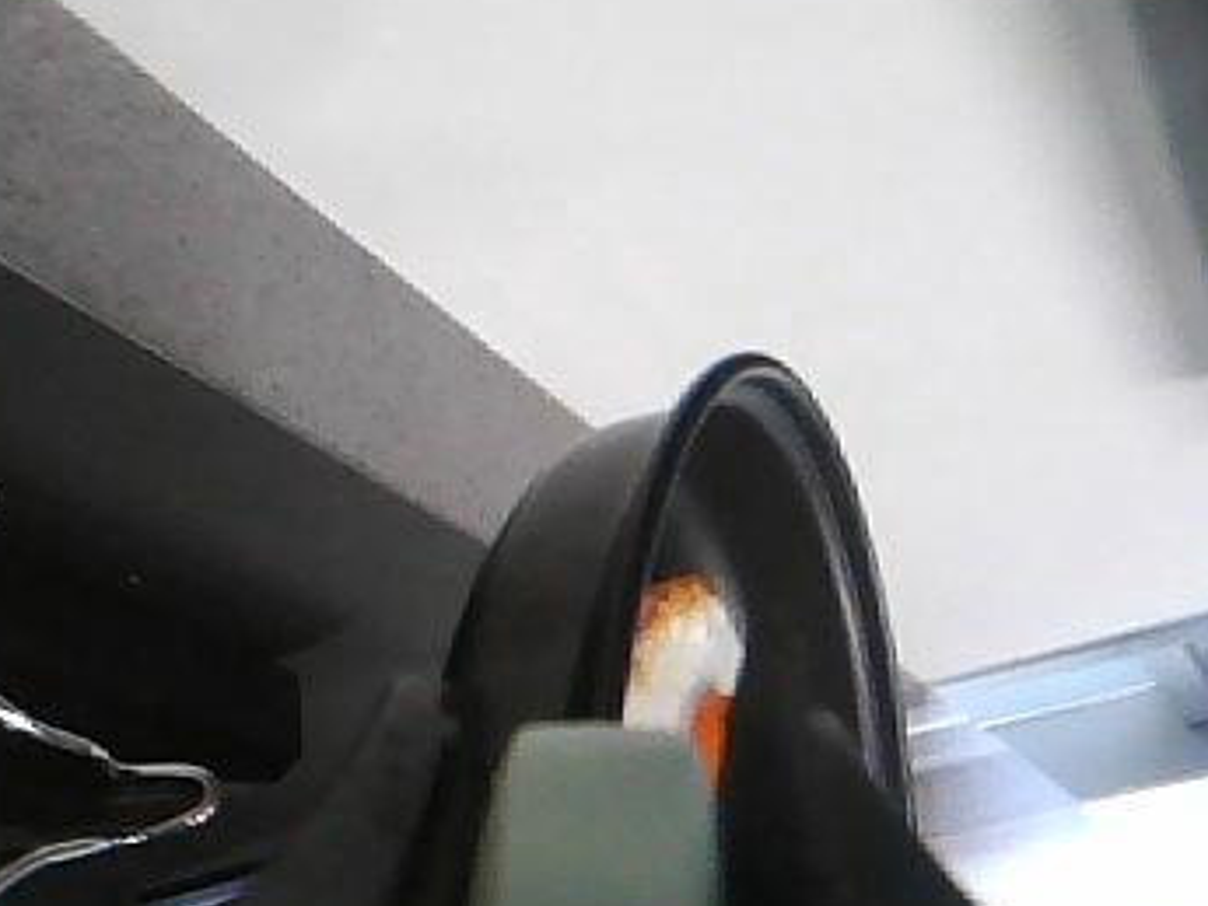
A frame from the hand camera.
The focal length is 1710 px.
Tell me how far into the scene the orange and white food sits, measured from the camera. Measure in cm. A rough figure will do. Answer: 25
